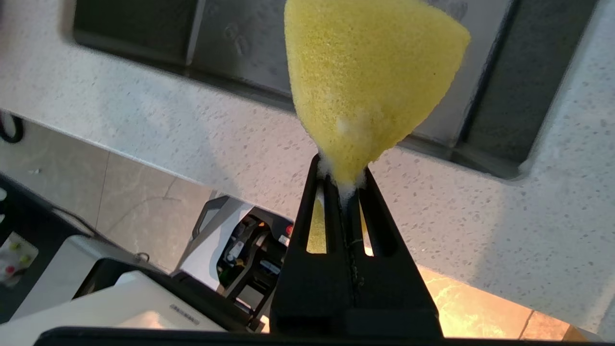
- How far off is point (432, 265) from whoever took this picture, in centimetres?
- 29.1 cm
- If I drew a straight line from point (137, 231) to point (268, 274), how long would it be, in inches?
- 32.7 in
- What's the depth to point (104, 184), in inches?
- 59.1 in
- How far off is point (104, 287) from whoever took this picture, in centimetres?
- 39.2 cm
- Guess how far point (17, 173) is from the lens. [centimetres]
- 161.7 cm
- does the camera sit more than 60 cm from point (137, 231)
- Yes
